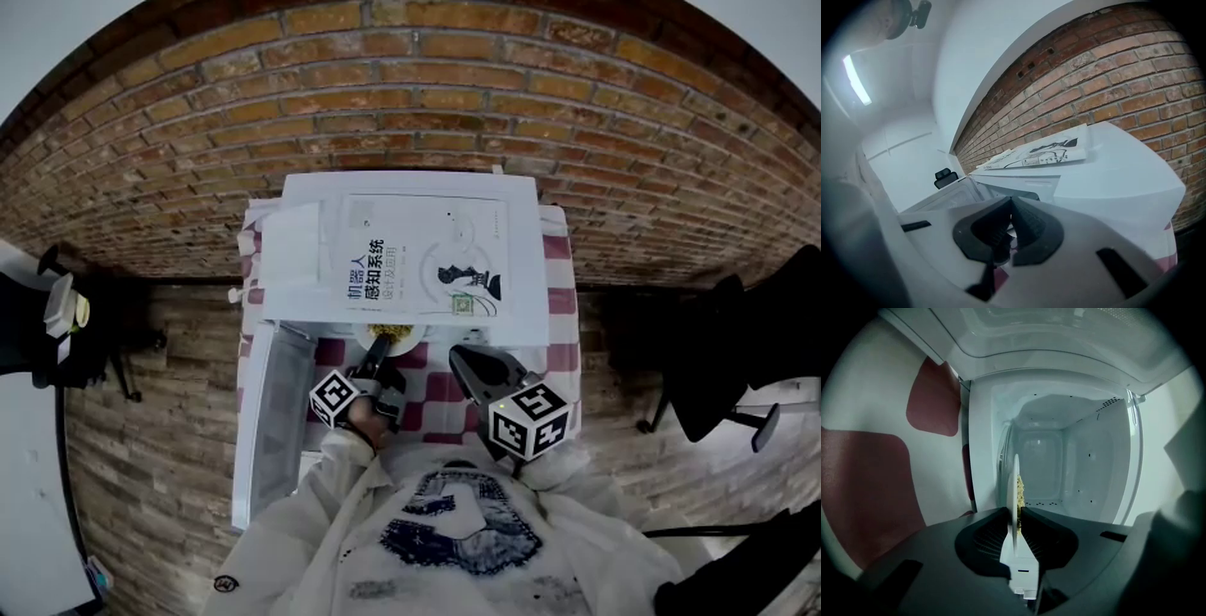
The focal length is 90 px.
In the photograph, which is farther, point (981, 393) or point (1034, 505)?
point (1034, 505)

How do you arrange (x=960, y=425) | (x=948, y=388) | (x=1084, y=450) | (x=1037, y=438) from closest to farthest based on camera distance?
(x=948, y=388) → (x=960, y=425) → (x=1084, y=450) → (x=1037, y=438)

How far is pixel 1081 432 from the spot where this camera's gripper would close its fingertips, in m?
0.228

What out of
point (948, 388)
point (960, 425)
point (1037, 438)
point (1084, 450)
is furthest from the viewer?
point (1037, 438)

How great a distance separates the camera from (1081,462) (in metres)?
0.213

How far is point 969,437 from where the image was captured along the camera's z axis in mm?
95

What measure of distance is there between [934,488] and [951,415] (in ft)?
0.256

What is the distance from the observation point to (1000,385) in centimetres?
8.1

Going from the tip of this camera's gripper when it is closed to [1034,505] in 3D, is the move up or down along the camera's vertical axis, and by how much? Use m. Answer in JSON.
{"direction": "down", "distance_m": 0.113}

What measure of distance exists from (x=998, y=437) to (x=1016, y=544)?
0.137 m

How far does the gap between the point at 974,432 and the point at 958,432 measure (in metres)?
0.022

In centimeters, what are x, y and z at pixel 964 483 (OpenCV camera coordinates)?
(-6.1, 2.7, 10.2)

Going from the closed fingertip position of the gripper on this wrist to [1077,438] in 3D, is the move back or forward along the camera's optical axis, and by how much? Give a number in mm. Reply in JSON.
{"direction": "forward", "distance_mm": 110}

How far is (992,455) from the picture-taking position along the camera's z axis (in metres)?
0.098

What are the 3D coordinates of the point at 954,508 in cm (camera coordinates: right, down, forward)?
(-6.2, 4.9, 7.9)

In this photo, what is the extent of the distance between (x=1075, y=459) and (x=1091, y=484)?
95 millimetres

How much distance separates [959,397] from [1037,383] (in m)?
0.094

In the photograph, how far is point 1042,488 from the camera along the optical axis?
339mm

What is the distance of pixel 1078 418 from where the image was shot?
17.9cm

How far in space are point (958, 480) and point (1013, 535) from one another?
0.091 m

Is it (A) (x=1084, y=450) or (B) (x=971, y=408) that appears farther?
(A) (x=1084, y=450)

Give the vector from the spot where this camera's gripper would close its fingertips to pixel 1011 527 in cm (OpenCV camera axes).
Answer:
(-1.1, 2.7, -1.2)

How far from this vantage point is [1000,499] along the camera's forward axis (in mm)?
122

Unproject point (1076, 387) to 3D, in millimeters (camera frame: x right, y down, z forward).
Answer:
(75, -89, 77)

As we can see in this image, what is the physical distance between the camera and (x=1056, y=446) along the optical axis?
0.314 meters

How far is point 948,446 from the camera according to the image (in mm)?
82

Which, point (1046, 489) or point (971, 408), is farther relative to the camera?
point (1046, 489)
